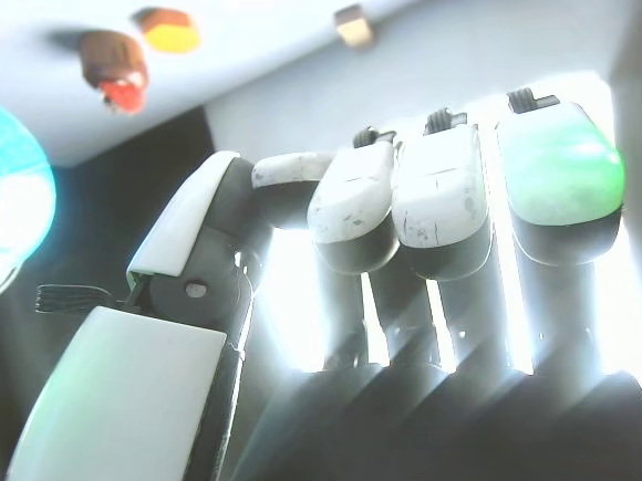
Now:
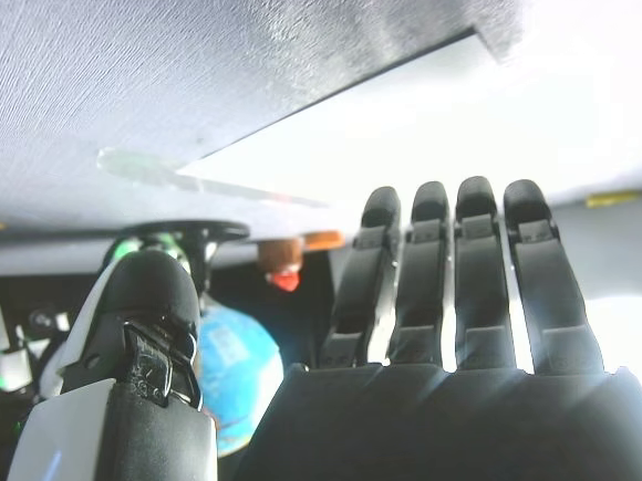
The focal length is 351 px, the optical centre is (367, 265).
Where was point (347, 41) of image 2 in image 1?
out of view
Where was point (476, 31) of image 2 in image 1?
out of view
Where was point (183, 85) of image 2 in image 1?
out of view
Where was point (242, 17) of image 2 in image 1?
out of view
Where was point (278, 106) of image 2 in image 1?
out of view
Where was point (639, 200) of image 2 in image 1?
out of view
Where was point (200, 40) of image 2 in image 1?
out of view
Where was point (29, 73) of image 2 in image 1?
out of view
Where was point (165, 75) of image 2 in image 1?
out of view
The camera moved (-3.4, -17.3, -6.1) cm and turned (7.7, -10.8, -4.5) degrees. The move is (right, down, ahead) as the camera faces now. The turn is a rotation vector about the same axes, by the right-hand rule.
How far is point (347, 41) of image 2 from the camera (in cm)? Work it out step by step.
In image 1: out of view, so can't triangulate
Depth ≈ 10.9 cm
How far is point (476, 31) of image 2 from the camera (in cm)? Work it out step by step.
In image 1: out of view, so can't triangulate
Depth ≈ 10.9 cm
